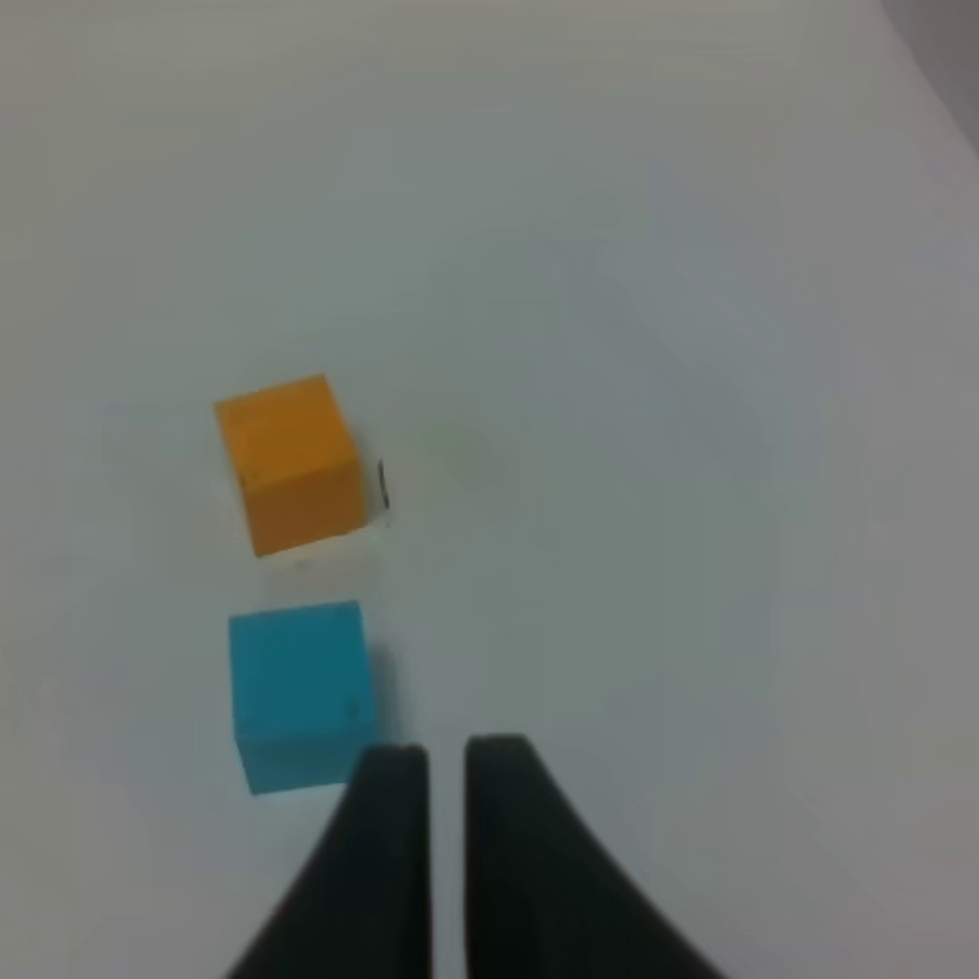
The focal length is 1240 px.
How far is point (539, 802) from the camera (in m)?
0.102
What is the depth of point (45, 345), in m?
0.488
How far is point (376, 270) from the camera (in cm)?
51.3
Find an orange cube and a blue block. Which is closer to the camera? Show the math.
Orange cube: at (292, 447), depth ~ 40.3 cm
Blue block: at (300, 663), depth ~ 35.7 cm
Comparison: 35.7 < 40.3
Closer: blue block
